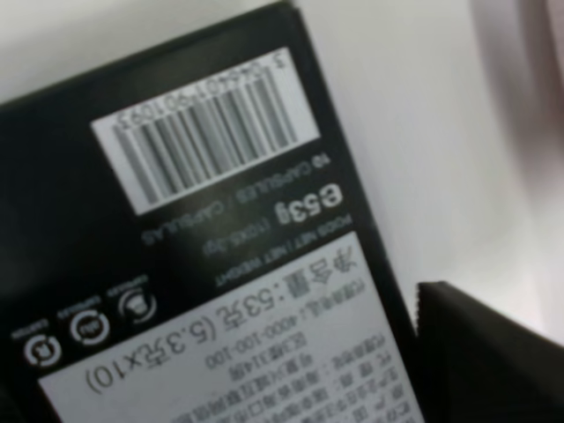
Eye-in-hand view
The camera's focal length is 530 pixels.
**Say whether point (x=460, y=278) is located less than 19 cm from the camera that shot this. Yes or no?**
yes

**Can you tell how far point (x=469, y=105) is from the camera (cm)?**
8.2 cm

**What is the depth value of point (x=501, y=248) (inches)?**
3.4 in

